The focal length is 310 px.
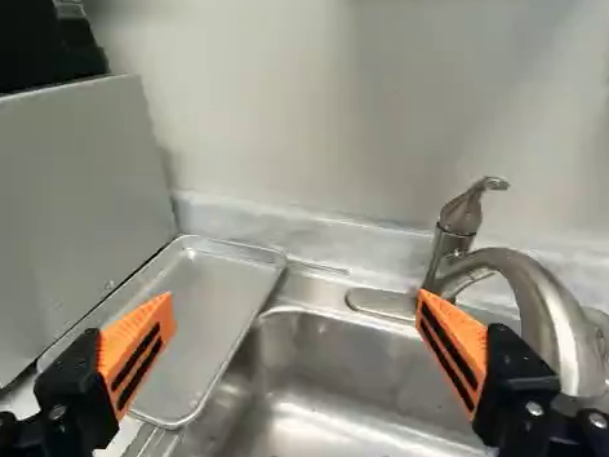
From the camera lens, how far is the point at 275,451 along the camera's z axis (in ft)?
1.62

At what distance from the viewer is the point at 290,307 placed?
1.630ft

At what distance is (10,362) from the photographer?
0.34 meters

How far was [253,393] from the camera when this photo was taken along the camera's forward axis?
19.33 inches

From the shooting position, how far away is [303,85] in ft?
1.53

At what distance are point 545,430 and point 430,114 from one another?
42.2 centimetres

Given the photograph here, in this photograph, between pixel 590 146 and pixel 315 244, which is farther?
pixel 315 244

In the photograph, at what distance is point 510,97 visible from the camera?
0.41m

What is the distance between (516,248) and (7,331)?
2.267 ft

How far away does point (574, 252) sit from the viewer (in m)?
0.48

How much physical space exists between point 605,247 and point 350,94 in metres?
0.45

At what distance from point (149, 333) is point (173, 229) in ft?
1.58

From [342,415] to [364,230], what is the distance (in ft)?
1.05

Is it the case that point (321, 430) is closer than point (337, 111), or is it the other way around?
point (337, 111)

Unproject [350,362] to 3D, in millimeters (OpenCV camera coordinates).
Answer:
(73, 217, 501)

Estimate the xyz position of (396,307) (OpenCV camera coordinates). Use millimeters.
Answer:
(143, 124, 486)

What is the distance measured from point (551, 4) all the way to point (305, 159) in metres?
0.36

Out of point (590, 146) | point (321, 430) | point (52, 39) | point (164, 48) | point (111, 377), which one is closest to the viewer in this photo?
point (111, 377)

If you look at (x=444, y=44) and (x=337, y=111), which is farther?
(x=337, y=111)

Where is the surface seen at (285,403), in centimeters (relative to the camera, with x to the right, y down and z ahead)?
(-3.4, 31.0, 54.3)

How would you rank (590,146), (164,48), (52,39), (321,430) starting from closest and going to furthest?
(52,39) → (590,146) → (164,48) → (321,430)

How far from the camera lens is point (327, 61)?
0.44 metres

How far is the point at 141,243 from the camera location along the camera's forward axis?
519 millimetres
